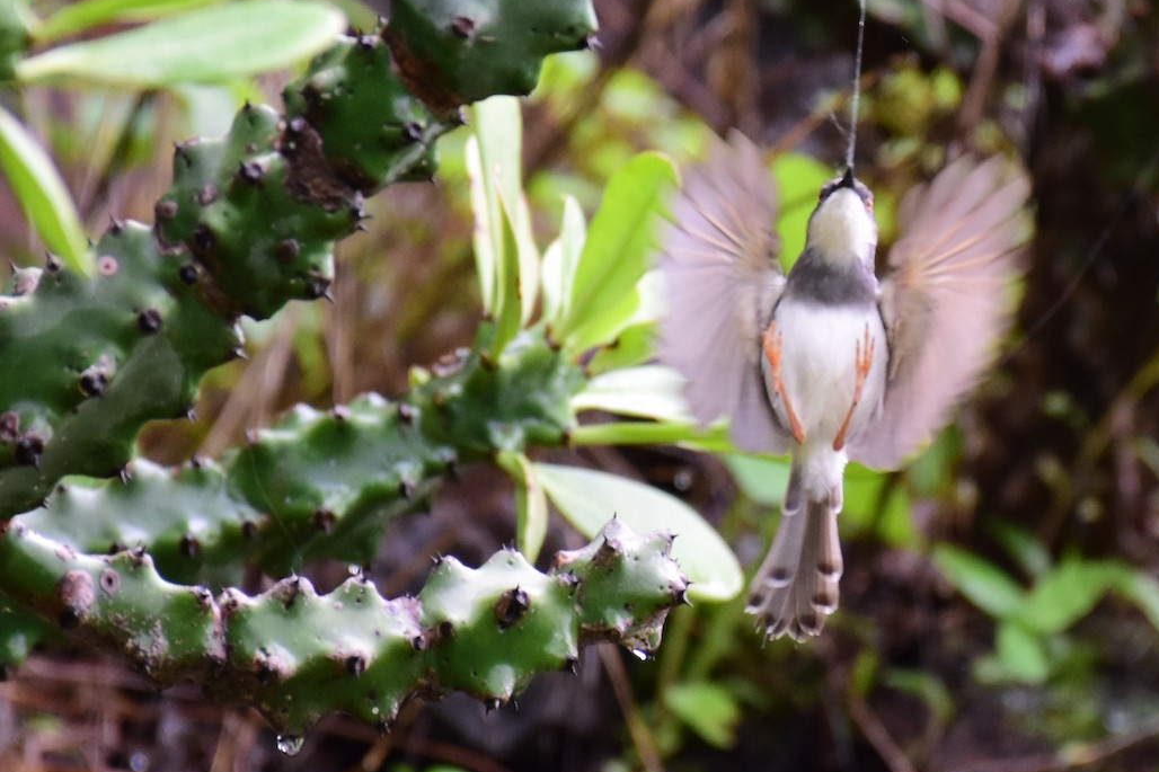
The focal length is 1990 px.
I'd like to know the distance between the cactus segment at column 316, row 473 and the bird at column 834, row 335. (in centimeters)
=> 12.1 centimeters
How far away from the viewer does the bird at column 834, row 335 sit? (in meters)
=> 0.393 meters
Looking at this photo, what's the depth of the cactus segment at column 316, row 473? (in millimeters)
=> 434 millimeters
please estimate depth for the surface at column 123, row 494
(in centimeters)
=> 42.6 centimeters
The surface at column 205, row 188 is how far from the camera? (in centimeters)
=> 37.3 centimeters
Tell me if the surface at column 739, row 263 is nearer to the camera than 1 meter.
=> yes
